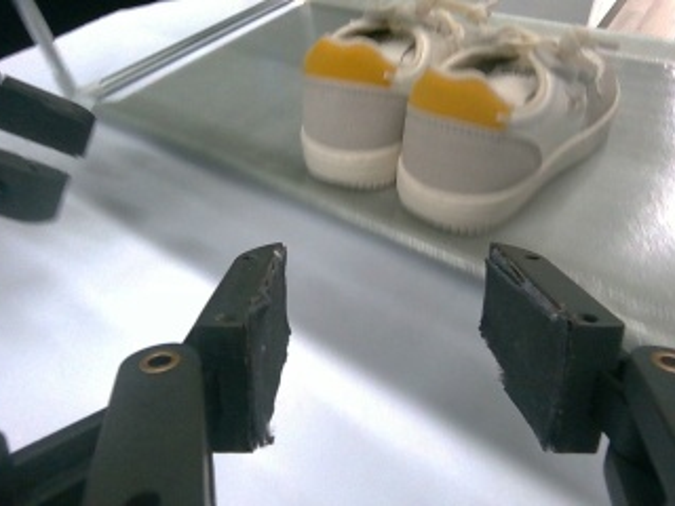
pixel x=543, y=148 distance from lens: 8 in
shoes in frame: yes
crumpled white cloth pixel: not visible
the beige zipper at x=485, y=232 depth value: beige zipper not found
